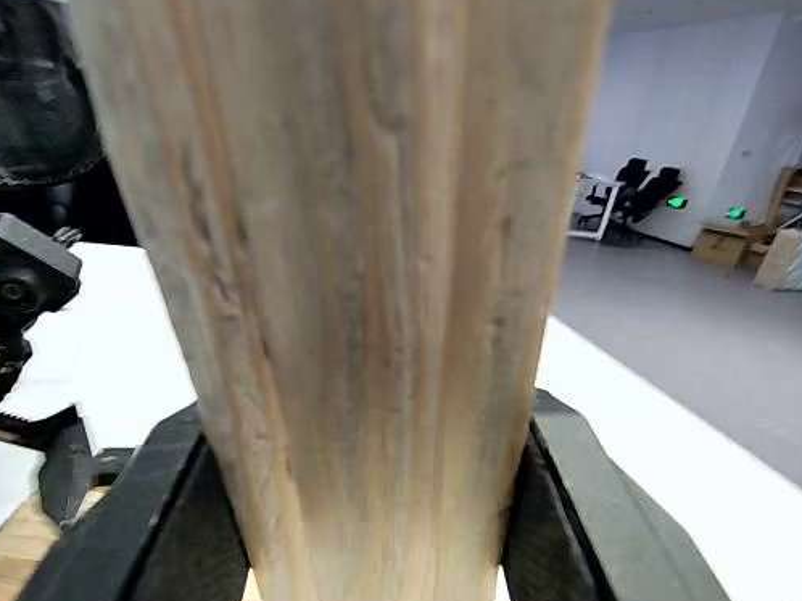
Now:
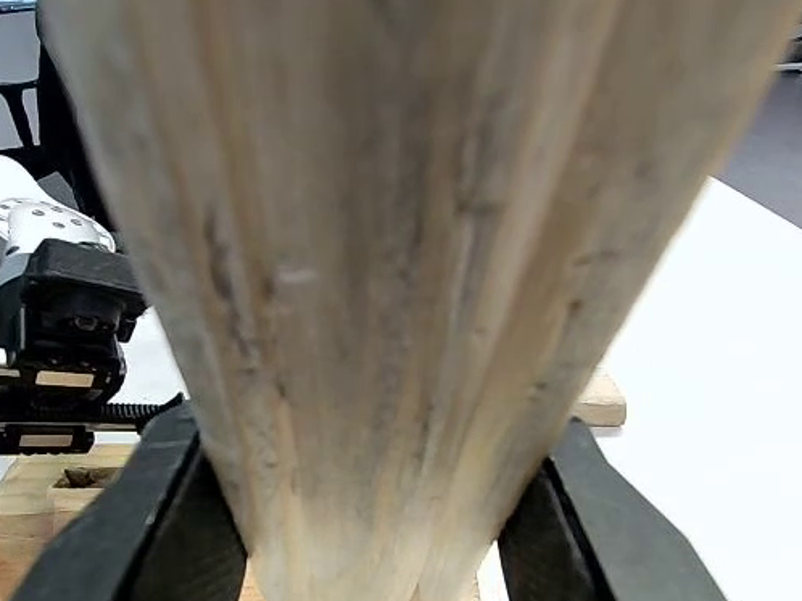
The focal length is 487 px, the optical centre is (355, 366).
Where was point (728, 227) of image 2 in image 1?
[561, 353]
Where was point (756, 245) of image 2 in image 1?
[583, 369]
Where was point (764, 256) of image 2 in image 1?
[589, 378]
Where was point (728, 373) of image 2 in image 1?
hidden
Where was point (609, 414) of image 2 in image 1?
hidden
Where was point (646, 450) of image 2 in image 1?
hidden
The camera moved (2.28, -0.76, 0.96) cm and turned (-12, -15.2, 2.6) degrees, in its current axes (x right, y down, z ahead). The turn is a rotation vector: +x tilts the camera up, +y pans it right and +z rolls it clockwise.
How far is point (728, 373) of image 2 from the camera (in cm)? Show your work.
Same point in image 1: hidden, so can't triangulate
Depth by eye ≈ 30.4 cm
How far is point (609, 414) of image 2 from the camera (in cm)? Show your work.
Same point in image 1: hidden, so can't triangulate
Depth by eye ≈ 27.9 cm
